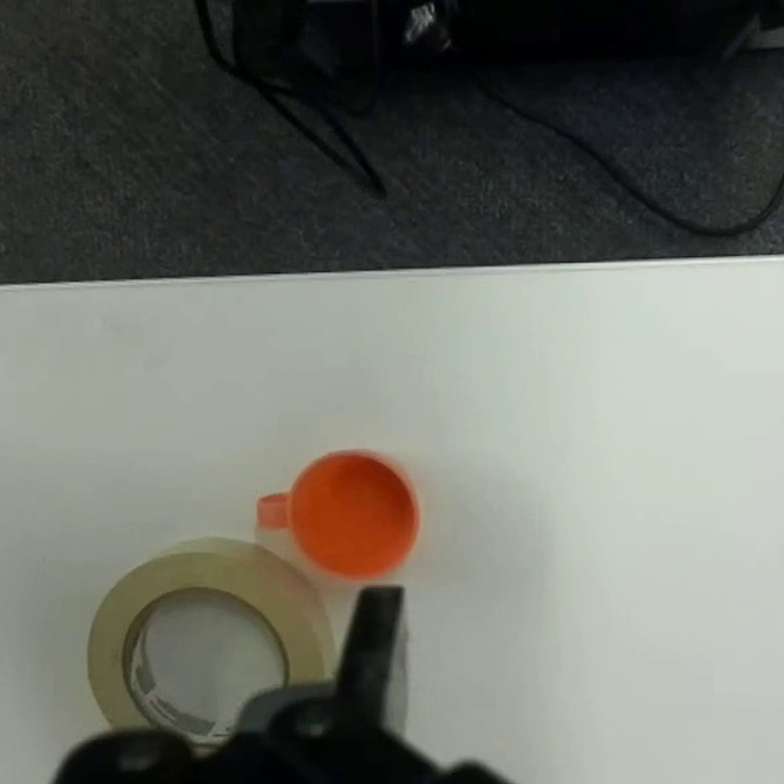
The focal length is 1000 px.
**Question:** Moving the center of a region of interest from the orange-red plastic cup near (349, 505) over to the tape roll near (222, 566), is the horizontal move to the right or left?
**Answer:** Left

**Question:** If I put my fingers on the left side of the tape roll near (222, 566), from the camera's view, are they between the tape roll near (222, 566) and the orange-red plastic cup near (349, 505)?
**Answer:** No

